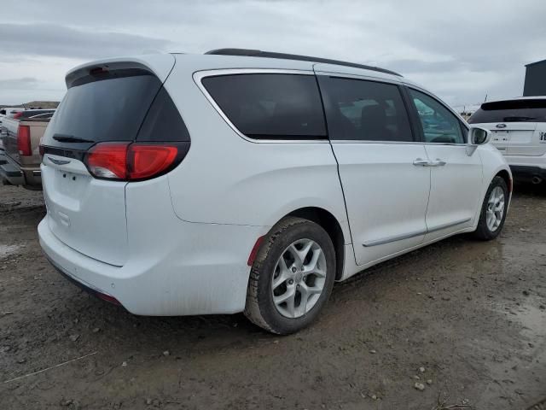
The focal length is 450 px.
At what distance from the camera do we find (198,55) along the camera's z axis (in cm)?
260

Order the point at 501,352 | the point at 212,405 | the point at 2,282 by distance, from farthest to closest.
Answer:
the point at 2,282
the point at 501,352
the point at 212,405

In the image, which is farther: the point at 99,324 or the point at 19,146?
the point at 19,146

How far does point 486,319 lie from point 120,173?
2.59m

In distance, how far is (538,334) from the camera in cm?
291

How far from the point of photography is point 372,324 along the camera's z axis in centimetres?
303

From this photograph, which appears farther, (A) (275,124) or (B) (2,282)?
(B) (2,282)

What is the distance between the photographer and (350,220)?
9.98 feet

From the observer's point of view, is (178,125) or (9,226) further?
(9,226)

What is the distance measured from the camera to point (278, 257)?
264 cm

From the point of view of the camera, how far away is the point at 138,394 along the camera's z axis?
230 cm

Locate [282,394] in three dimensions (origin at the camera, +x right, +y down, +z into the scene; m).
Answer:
(0.05, 0.97, 2.31)

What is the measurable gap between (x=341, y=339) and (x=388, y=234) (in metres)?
0.95

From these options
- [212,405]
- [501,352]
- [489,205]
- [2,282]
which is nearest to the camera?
[212,405]

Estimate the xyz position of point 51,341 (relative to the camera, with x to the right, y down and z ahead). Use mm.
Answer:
(-1398, 859, 2824)

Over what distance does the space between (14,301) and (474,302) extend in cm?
350

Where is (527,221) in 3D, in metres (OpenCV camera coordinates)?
(3.36, 0.22, 5.90)

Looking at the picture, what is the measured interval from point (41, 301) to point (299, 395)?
221 centimetres

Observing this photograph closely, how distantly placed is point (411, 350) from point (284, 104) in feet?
5.56

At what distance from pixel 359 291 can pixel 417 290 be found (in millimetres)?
476

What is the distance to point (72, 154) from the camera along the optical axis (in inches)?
101

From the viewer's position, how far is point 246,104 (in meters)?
2.61

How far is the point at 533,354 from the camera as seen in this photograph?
8.80 ft
